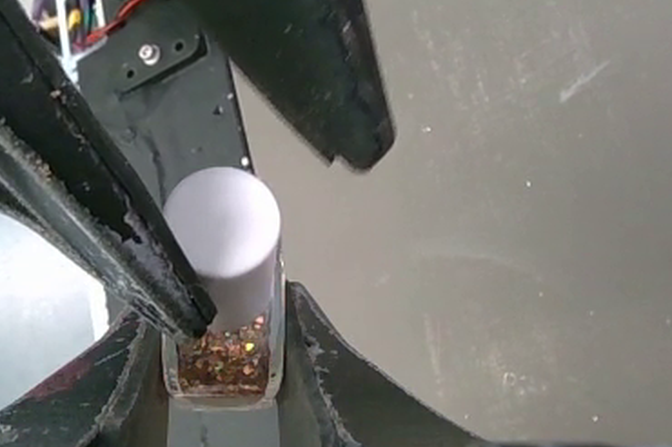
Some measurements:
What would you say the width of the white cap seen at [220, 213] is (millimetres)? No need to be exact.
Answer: 13
